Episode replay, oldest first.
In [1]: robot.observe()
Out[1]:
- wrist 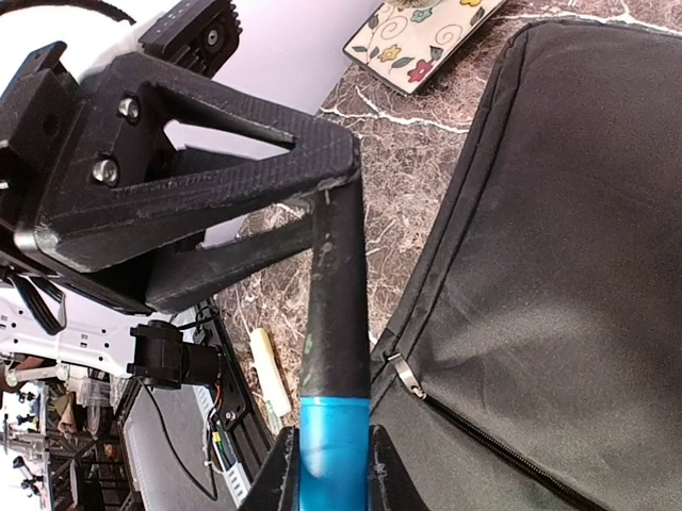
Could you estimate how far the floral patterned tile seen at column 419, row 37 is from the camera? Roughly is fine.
About 0.41 m from the camera.
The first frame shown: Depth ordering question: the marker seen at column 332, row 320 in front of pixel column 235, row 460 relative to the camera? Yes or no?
Yes.
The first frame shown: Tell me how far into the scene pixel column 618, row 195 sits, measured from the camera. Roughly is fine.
Roughly 0.15 m.
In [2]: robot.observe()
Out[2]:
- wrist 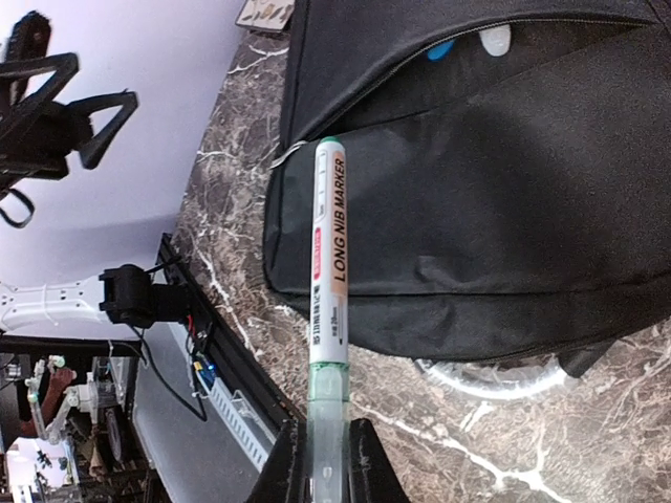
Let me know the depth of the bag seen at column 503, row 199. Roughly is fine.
0.15 m, roughly.
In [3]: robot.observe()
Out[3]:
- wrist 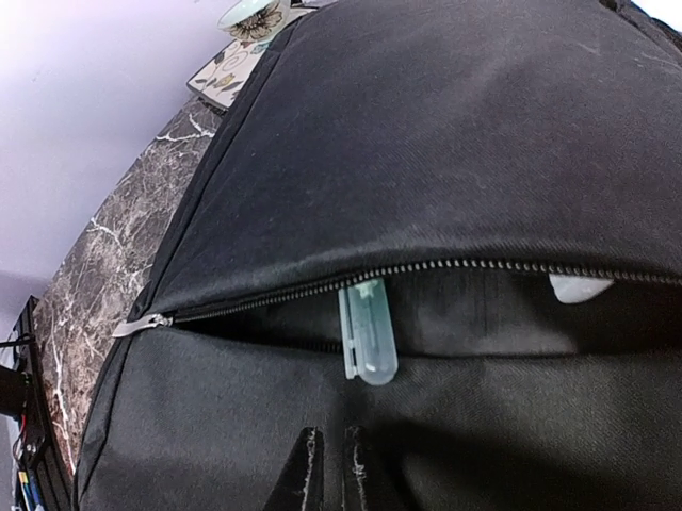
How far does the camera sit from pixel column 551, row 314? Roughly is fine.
Maybe 0.08 m.
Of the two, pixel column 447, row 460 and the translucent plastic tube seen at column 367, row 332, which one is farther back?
My answer is the translucent plastic tube seen at column 367, row 332.
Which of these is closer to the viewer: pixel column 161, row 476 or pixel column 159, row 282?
I'd say pixel column 161, row 476.
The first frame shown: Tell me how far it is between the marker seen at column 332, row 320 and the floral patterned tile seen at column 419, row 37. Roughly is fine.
Estimated: 0.46 m.
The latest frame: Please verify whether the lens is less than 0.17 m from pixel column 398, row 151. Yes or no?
Yes.
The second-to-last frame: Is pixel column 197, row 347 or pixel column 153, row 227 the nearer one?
Pretty sure it's pixel column 197, row 347.
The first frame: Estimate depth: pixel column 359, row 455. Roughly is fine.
Estimated at 0.07 m.
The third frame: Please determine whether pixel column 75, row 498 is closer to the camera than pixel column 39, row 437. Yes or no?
Yes.
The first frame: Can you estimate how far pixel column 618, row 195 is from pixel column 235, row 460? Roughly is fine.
0.51 m
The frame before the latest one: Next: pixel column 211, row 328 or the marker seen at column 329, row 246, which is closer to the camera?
The marker seen at column 329, row 246 sits closer.
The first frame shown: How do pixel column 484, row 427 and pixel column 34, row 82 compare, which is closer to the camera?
Pixel column 34, row 82 is closer.
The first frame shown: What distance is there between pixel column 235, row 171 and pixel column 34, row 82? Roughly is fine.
Estimated: 0.07 m.
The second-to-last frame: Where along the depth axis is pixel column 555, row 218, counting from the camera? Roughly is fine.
About 0.13 m.
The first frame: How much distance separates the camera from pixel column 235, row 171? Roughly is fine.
Its depth is about 0.08 m.
